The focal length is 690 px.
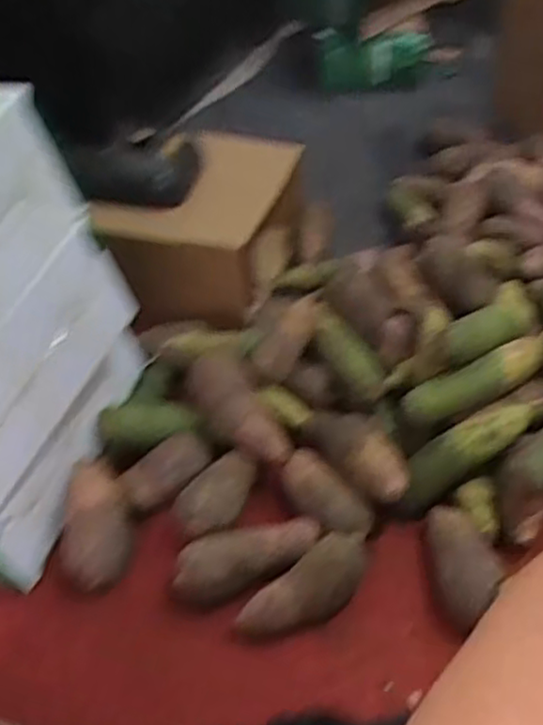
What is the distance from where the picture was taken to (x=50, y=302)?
764mm

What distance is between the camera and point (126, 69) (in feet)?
3.860

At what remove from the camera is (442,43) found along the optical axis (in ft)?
6.800

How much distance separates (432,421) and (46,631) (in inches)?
20.10

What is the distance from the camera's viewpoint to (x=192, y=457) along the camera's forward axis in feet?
2.932

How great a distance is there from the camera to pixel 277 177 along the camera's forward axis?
1350 millimetres

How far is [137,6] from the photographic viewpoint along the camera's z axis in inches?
42.77

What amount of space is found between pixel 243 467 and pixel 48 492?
233mm

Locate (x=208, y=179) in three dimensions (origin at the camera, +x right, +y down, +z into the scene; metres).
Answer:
(-0.116, -0.338, 1.355)

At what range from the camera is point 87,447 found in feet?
2.880

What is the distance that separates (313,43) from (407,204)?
0.787 metres

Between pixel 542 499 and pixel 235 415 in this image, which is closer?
pixel 542 499

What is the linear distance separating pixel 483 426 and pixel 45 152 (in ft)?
1.810

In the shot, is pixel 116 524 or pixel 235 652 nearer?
pixel 235 652

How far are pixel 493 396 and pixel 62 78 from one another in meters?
0.850

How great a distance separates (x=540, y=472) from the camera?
0.765 metres

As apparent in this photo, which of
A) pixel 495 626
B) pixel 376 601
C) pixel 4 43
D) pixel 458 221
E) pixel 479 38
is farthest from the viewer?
pixel 479 38

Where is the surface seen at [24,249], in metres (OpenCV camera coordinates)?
(-0.235, -0.106, 0.700)

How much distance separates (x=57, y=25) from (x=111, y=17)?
0.084 metres

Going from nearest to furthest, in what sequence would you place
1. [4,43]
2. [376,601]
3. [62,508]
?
[376,601]
[62,508]
[4,43]

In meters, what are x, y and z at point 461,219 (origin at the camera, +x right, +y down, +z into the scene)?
(0.364, -0.270, 1.330)

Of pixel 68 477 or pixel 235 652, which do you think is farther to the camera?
pixel 68 477

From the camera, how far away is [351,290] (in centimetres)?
103.9
